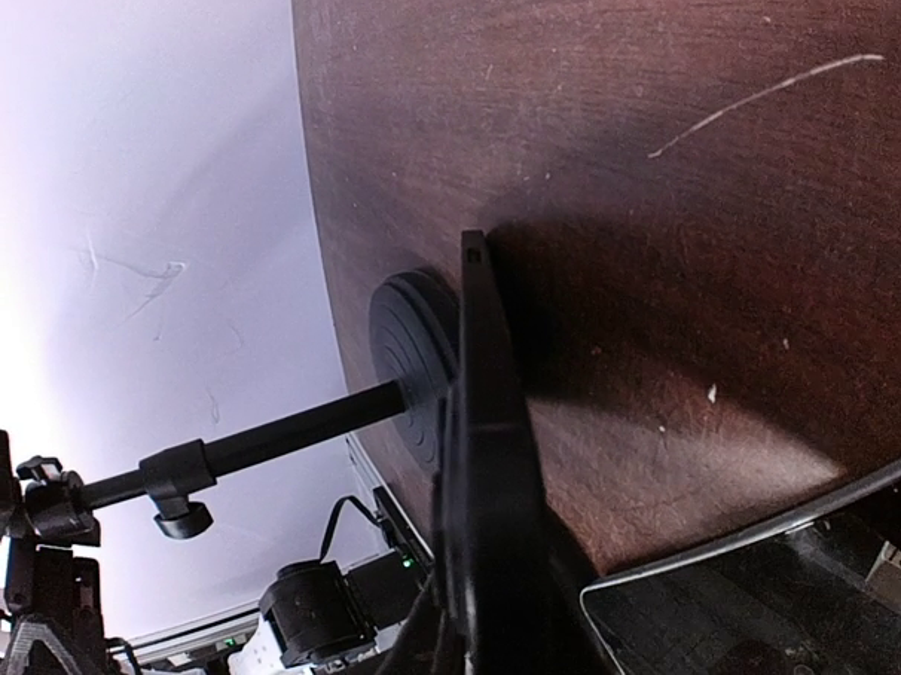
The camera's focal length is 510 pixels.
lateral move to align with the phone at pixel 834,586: right: 0.07 meters
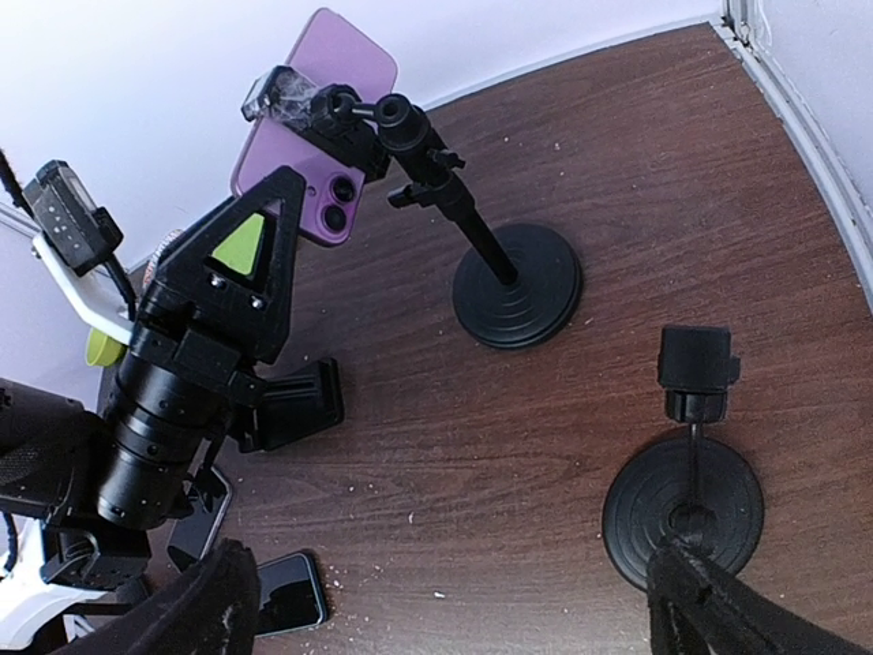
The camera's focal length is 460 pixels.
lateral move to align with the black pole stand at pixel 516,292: right: 0.06 meters
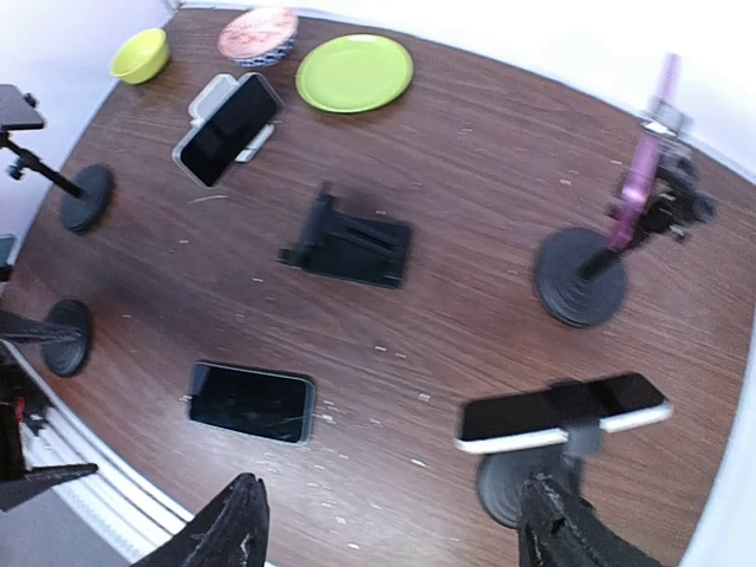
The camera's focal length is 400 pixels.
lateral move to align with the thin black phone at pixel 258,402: left: 0.14 meters
